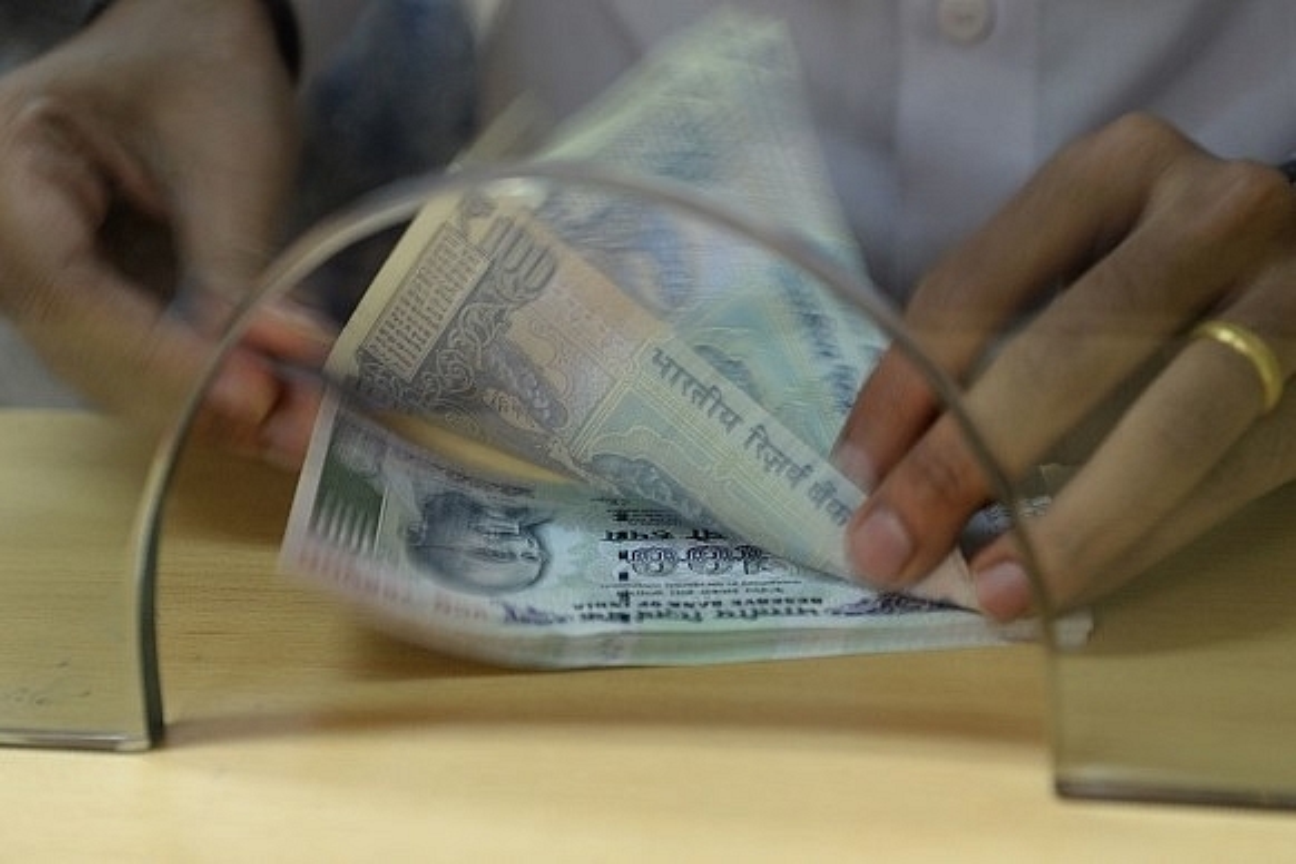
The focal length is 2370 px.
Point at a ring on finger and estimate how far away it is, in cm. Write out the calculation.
Position in the image: (1248, 352)
Endpoints: (1212, 319), (1281, 397)
Apparent span = √((1281 - 1212)² + (397 - 319)²) = 104 px
Physical span ≈ 2.0 cm
Depth = focal length · physical span / apparent span = 2370 · 2.0 / 104 = 45.6 cm
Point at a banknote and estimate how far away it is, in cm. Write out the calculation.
Position in the image: (571, 568)
Endpoints: (297, 508), (1078, 635)
Apparent span = √((1078 - 297)² + (635 - 508)²) = 791 px
Physical span ≈ 15.2 cm
Depth = focal length · physical span / apparent span = 2370 · 15.2 / 791 = 45.5 cm
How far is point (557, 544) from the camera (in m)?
0.468
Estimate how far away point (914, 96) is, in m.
0.486
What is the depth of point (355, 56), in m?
0.446
